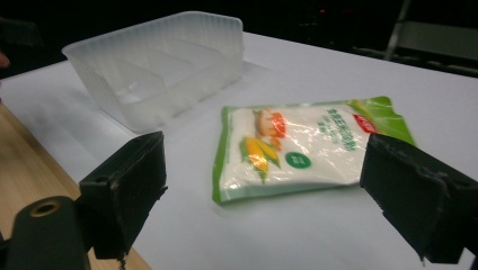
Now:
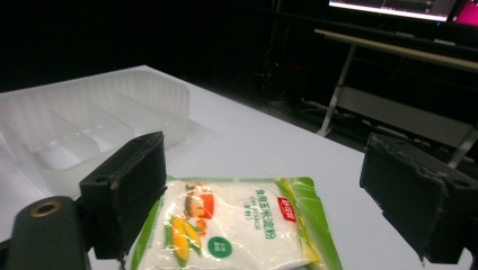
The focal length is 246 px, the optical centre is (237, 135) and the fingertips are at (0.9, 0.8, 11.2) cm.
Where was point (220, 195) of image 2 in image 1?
[290, 116]
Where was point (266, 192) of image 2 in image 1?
[339, 111]
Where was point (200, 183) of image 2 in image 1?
[267, 108]
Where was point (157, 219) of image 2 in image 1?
[229, 140]
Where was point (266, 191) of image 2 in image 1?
[339, 110]
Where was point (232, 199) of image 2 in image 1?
[304, 119]
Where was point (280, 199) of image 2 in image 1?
[356, 116]
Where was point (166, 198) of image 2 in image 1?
[235, 123]
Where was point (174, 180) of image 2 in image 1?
[239, 108]
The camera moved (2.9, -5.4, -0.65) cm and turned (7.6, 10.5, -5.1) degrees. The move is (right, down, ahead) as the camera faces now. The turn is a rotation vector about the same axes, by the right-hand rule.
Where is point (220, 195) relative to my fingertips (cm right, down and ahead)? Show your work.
In image 1: (290, 116)
Lens distortion: small
With the camera's turn undone = (290, 116) rotated by (-7.6, -10.5, 5.1) degrees = (244, 151)
Disparity in y = 151 - 195 = -44 px
Pixels from centre = 151 - 135 = 16 px
Depth = (focal length * move down - pixels from centre * move ahead) / disparity = (246 * (-5.4) - 16 * (-0.65)) / (-44) = (-1328.4 - (-10.4)) / (-44) = -1318 / (-44) = 30.0 cm
Right of the camera = (x - centre x) * depth / focal length = (220 - 237) * 30.0 / 246 = -2.1 cm
Down from the camera = (y - centre y) * depth / focal length = (195 - 135) * 30.0 / 246 = 7.3 cm
From the fingertips = (right, down, depth) - fingertips = (-2.1, 7.3, 30.0) - (0.9, 0.8, 11.2) = (-3.0, 6.5, 18.8) cm
Would the fingertips close on that exact spot? no
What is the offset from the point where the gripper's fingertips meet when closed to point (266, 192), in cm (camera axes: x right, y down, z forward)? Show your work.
In image 1: (339, 111)
Lens distortion: small
With the camera's turn undone = (339, 111) rotated by (-7.6, -10.5, 5.1) degrees = (289, 151)
Disparity in y = 151 - 192 = -41 px
Pixels from centre = 151 - 135 = 16 px
Depth = (focal length * move down - pixels from centre * move ahead) / disparity = (246 * (-5.4) - 16 * (-0.65)) / (-41) = (-1328.4 - (-10.4)) / (-41) = -1318 / (-41) = 32.1 cm
Right of the camera = (x - centre x) * depth / focal length = (266 - 237) * 32.1 / 246 = 3.8 cm
Down from the camera = (y - centre y) * depth / focal length = (192 - 135) * 32.1 / 246 = 7.4 cm
From the fingertips = (right, down, depth) - fingertips = (3.8, 7.4, 32.1) - (0.9, 0.8, 11.2) = (2.9, 6.6, 20.9) cm
Would the fingertips close on that exact spot? no
